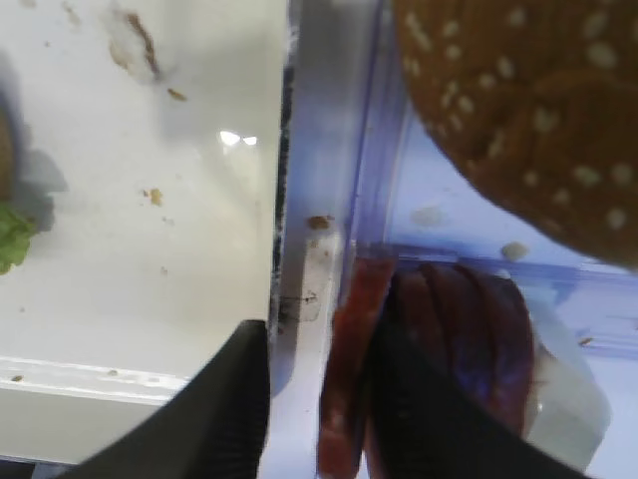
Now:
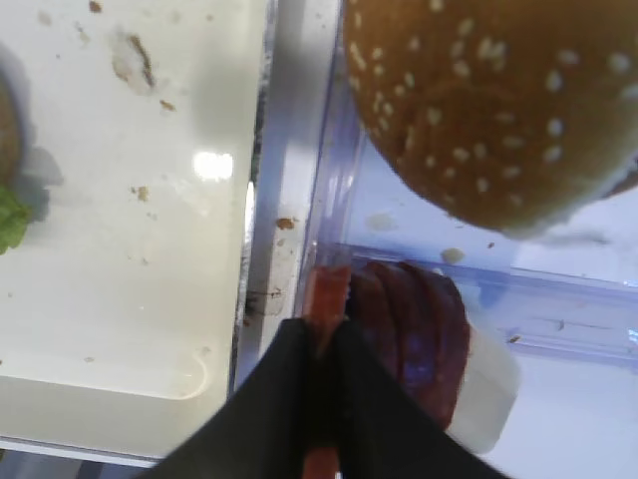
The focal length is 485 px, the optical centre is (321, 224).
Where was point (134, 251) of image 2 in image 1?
[151, 260]
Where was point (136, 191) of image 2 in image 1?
[148, 194]
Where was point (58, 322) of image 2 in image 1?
[77, 335]
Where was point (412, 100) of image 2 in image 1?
[507, 95]
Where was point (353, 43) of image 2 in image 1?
[410, 13]
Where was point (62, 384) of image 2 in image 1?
[87, 397]
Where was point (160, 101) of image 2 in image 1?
[168, 90]
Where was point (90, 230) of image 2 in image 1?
[101, 238]
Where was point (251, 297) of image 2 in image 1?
[284, 303]
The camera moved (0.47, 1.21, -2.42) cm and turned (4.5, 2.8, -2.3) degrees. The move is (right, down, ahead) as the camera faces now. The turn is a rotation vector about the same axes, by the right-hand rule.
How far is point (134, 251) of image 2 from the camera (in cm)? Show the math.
In image 1: (151, 260)
Lens distortion: small
Without the rotation = (151, 260) rotated by (-4.5, -2.8, 2.3) degrees = (120, 292)
Parallax in y = 292 − 251 = 41 px
Pixels from centre = 292 − 224 = 68 px
Depth = (focal length × move down − pixels from centre × move ahead) / parallax = (485 × 1.21 − 68 × (-2.42)) / 41 = (586.85 − (-164.56)) / 41 = 751.41 / 41 = 18.3 cm
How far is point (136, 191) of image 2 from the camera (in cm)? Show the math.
In image 1: (148, 194)
Lens distortion: small
Without the rotation = (148, 194) rotated by (-4.5, -2.8, 2.3) degrees = (122, 224)
Parallax in y = 224 − 191 = 33 px
Pixels from centre = 224 − 224 = 0 px
Depth = (focal length × move down − pixels from centre × move ahead) / parallax = (485 × 1.21 − 0 × (-2.42)) / 33 = (586.85 − 0) / 33 = 586.85 / 33 = 17.8 cm
